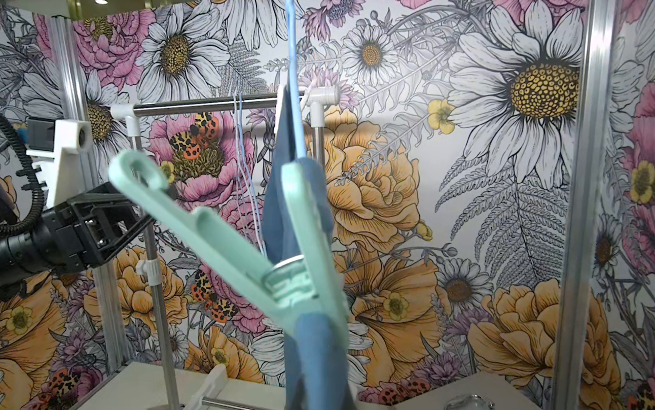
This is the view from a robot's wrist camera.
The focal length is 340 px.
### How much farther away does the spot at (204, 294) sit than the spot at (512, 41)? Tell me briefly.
Roughly 0.319 m farther from the camera.

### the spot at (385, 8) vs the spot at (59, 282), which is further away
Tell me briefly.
Looks like the spot at (59, 282).

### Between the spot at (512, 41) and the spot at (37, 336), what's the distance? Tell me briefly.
Roughly 1.245 m in a straight line.

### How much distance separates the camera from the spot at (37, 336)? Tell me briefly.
It's about 0.847 m away.

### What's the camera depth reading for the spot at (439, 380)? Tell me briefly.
Estimated at 0.838 m.

